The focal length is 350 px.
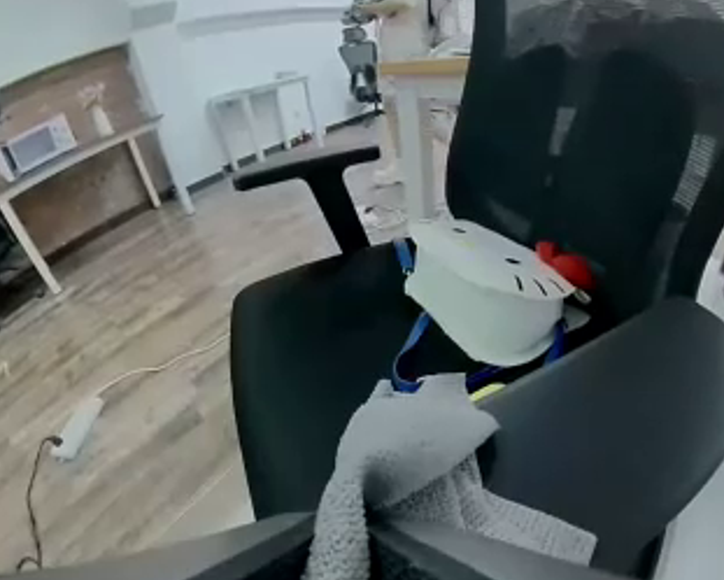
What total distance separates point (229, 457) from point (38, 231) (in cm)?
272.0

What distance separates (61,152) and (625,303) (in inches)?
113.48

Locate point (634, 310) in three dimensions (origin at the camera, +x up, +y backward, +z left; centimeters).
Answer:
(-1.5, -33.4, -29.9)

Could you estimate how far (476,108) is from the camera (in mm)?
515

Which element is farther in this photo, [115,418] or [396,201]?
[396,201]

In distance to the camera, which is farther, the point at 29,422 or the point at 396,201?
the point at 396,201

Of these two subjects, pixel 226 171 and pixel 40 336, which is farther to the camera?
pixel 226 171

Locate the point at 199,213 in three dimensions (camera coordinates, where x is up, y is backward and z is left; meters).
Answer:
(0.592, -2.462, 1.197)

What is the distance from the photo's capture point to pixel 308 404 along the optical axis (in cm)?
38.1

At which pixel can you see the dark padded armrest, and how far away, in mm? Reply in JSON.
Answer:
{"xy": [659, 380], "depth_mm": 129}

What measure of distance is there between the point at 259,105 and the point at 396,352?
369.2 centimetres

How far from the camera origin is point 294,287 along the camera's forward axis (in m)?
0.567

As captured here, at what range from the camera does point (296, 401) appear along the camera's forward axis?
386 mm

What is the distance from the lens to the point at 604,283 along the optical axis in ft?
1.220

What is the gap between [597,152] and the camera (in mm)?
353

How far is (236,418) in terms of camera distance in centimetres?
40.8

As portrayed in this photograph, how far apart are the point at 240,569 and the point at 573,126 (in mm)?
494

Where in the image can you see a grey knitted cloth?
(380,487)

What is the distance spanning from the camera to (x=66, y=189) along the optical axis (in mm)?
2262
